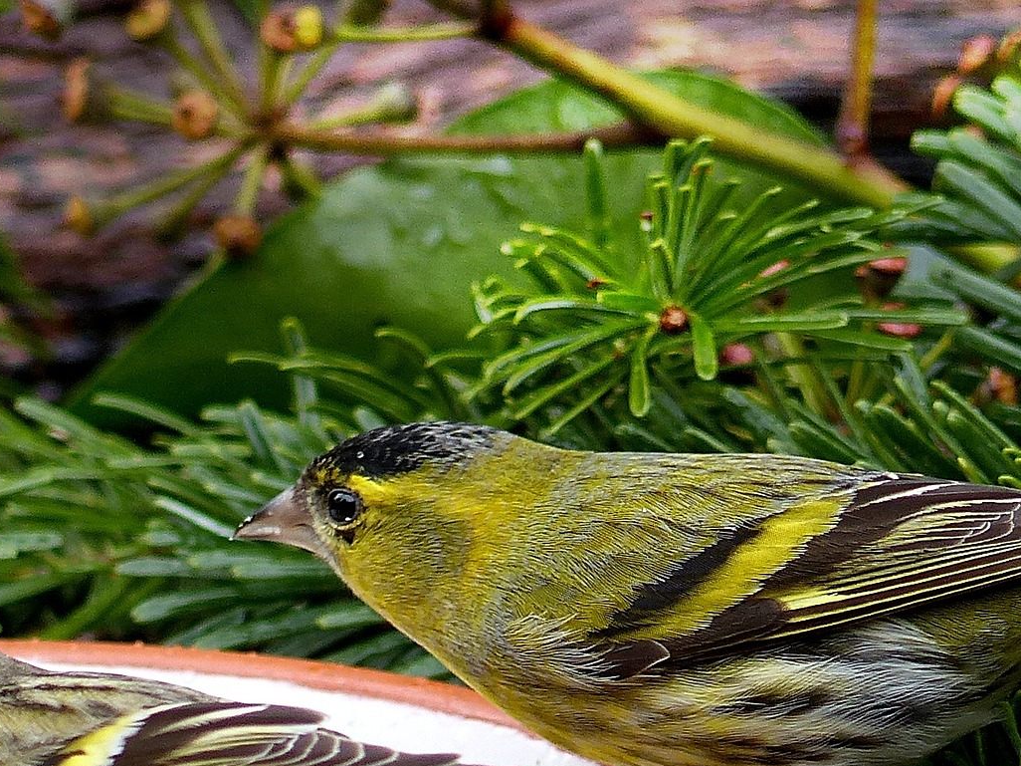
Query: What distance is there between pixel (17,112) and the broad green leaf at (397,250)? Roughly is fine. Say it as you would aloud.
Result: One hundred one millimetres
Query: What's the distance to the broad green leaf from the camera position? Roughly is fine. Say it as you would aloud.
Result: Three hundred ninety-nine millimetres
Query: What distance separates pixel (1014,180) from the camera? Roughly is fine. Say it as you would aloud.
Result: Three hundred forty-eight millimetres
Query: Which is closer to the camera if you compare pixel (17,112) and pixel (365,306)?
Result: Pixel (365,306)
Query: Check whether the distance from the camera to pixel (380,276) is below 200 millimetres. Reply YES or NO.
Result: NO
